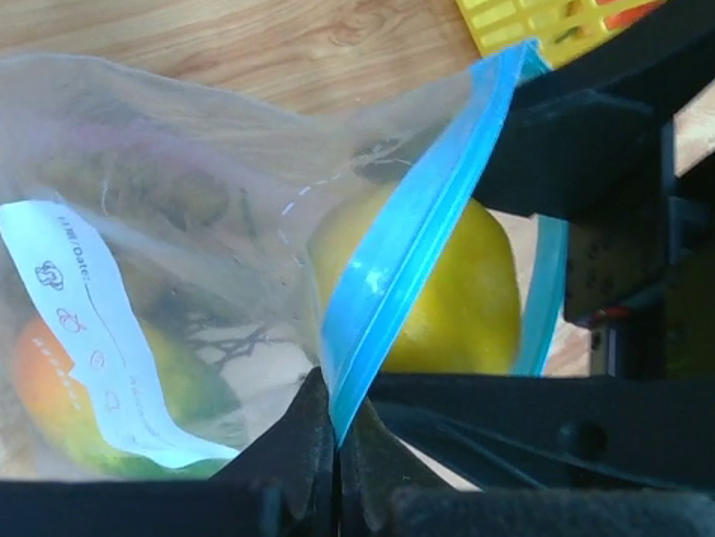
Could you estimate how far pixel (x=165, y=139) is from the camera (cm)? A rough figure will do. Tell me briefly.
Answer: The depth of pixel (x=165, y=139) is 33 cm.
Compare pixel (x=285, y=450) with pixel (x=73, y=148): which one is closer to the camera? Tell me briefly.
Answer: Of the two, pixel (x=285, y=450) and pixel (x=73, y=148), the one nearest the camera is pixel (x=285, y=450).
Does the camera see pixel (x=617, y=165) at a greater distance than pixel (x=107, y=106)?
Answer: Nope.
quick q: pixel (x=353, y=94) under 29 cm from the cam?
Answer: Nope.
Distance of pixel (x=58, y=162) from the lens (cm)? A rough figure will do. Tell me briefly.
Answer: The camera sees pixel (x=58, y=162) at a depth of 31 cm.
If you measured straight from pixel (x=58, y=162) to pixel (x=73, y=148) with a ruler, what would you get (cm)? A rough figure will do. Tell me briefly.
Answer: A string stretched from pixel (x=58, y=162) to pixel (x=73, y=148) would measure 1 cm.
